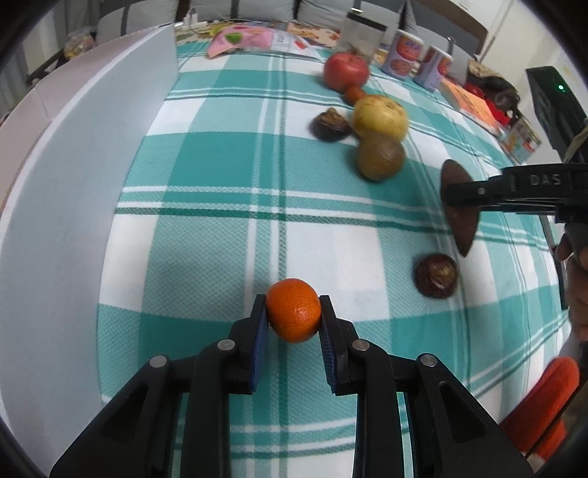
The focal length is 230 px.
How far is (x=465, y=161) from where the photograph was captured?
0.27m

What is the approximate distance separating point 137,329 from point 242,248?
97 mm

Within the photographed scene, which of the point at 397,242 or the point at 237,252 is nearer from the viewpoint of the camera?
the point at 237,252

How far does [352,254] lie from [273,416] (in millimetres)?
129

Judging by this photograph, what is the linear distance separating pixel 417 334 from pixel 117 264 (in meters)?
0.24

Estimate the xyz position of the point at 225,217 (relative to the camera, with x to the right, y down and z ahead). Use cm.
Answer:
(-4.9, -1.9, 16.5)

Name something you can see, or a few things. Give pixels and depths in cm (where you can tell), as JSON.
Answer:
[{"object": "white box wall", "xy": [73, 191]}, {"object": "clear jar", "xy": [361, 31]}, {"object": "sweet potato", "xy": [459, 216], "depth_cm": 14.6}, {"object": "pink packet", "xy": [238, 39]}, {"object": "small orange tangerine", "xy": [293, 309], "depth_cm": 9.5}]

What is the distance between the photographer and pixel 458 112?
368 millimetres

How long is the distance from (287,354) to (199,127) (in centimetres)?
22.6

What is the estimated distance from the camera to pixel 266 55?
0.31m

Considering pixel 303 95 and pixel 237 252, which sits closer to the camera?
pixel 237 252

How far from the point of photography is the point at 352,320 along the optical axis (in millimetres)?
148

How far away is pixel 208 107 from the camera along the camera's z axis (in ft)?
0.72

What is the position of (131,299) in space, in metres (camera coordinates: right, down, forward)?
(-0.113, 0.040, 0.128)

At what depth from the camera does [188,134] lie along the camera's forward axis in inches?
7.73

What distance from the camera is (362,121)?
0.20 metres

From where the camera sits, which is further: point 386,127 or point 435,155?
point 435,155

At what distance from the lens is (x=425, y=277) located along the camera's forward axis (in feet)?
0.51
